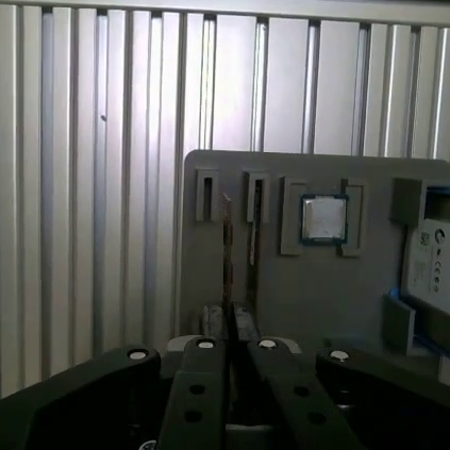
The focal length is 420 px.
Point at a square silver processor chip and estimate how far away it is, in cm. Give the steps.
Position in the image: (325, 213)
Edges: (323, 242), (324, 196)
Size in the image = √((324 − 323)² + (242 − 196)²) = 46 px
True size ≈ 3.4 cm
Distance from the camera = focal length × true size ÷ size in the image = 420 × 3.4 ÷ 46 = 31.0 cm
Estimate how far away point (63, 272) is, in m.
0.323
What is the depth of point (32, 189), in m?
0.315
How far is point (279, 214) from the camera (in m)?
0.313
